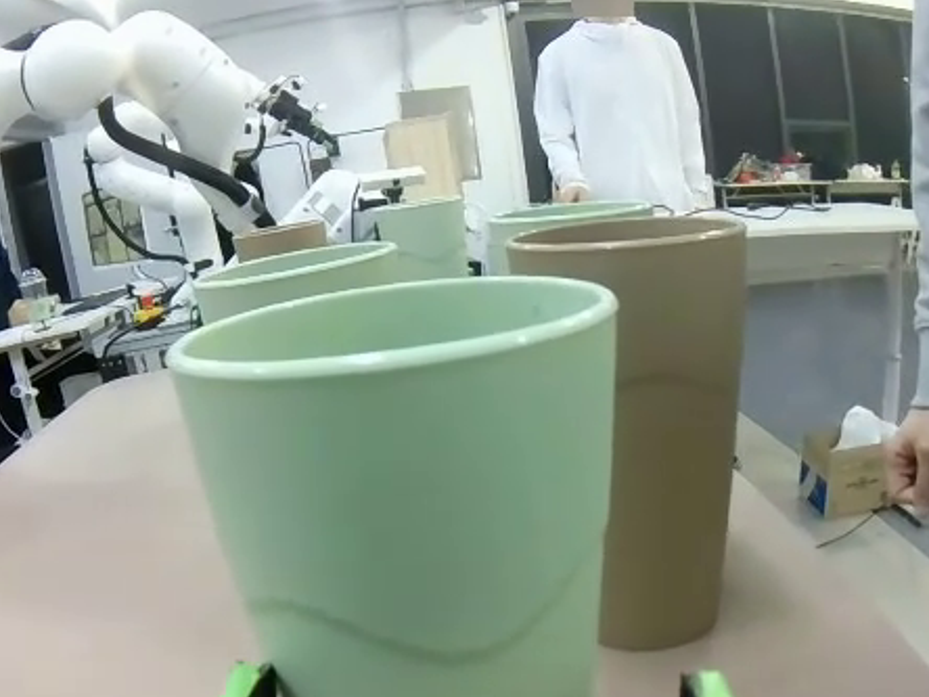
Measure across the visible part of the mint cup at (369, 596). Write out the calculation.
Actual size ≈ 5.9 cm
Opposite edges: (241, 593), (597, 602)
Apparent size = sqrt((597 - 241)^2 + (602 - 593)^2) = 356 px
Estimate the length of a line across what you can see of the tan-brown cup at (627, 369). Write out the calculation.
Actual size ≈ 17.2 cm
Opposite edges: (627, 220), (627, 647)
Apparent size = 647 - 220 = 427 px
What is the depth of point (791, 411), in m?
3.01
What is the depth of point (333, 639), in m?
0.11
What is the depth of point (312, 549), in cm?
10.2
